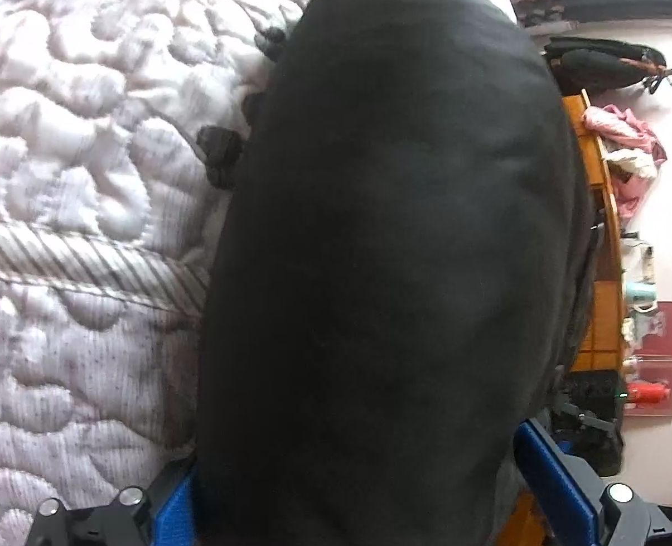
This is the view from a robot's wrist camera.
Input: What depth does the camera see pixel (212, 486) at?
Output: 73 mm
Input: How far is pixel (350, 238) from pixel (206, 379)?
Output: 49 mm
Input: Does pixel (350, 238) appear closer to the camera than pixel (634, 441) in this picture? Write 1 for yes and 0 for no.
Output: 1
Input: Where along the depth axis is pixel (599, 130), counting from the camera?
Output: 1549 mm
